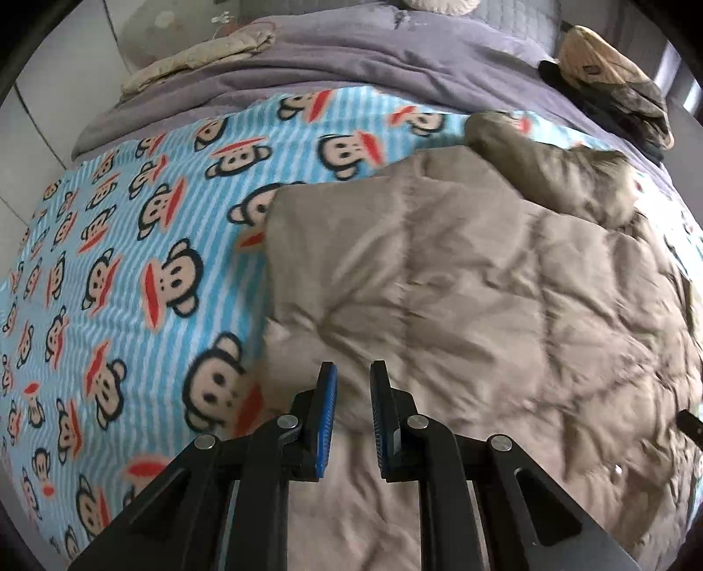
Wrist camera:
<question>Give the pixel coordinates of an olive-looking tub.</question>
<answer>not in view</answer>
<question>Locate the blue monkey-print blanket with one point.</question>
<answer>(131, 263)</answer>
